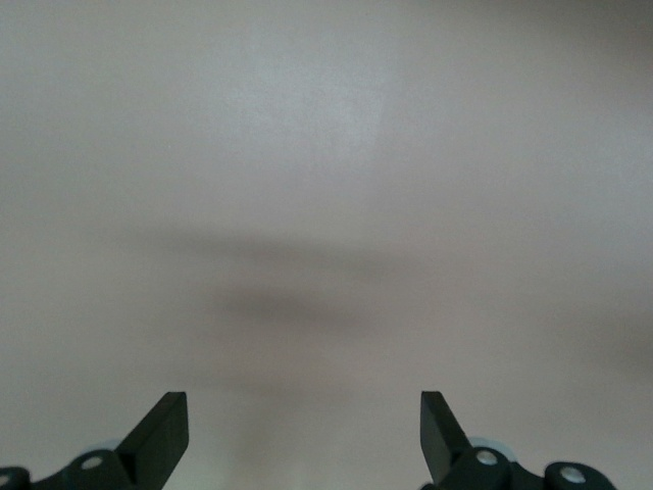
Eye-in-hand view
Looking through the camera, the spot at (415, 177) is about fifty-four centimetres away.
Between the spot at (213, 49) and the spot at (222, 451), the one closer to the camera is the spot at (213, 49).
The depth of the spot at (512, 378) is sixty-two centimetres.
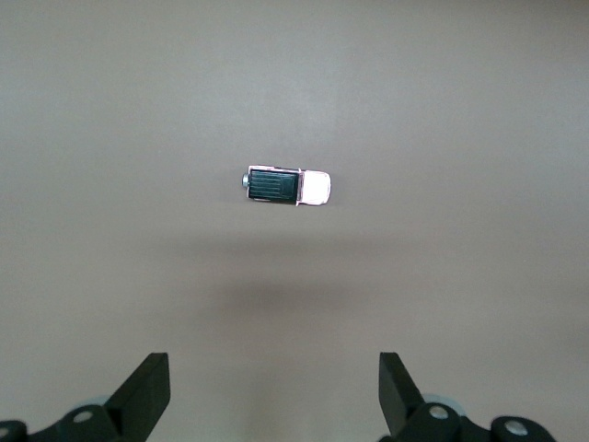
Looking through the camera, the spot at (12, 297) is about fifty-eight centimetres away.
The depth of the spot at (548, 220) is fifty-seven centimetres.
